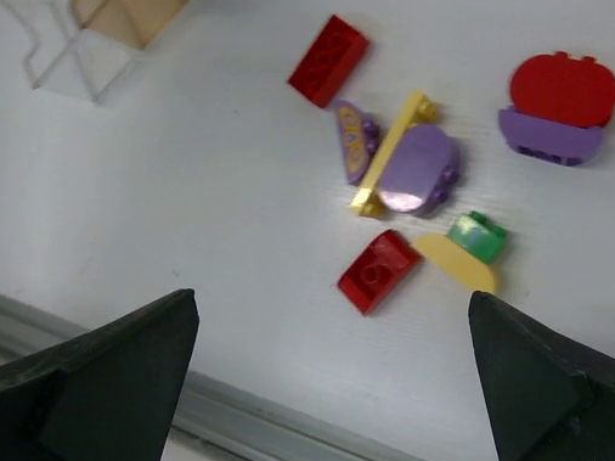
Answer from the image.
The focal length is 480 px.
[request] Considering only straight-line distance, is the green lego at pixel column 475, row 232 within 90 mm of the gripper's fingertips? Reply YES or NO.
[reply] NO
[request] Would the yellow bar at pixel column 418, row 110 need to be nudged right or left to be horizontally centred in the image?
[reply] left
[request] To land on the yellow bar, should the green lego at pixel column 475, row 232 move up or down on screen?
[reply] up
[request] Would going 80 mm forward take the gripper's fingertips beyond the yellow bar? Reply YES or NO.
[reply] NO
